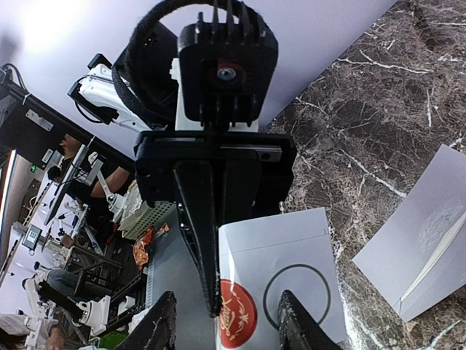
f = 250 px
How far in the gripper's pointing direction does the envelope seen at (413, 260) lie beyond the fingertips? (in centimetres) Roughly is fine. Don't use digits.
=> eleven centimetres
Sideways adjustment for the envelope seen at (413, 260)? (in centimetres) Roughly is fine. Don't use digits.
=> twenty-three centimetres to the right
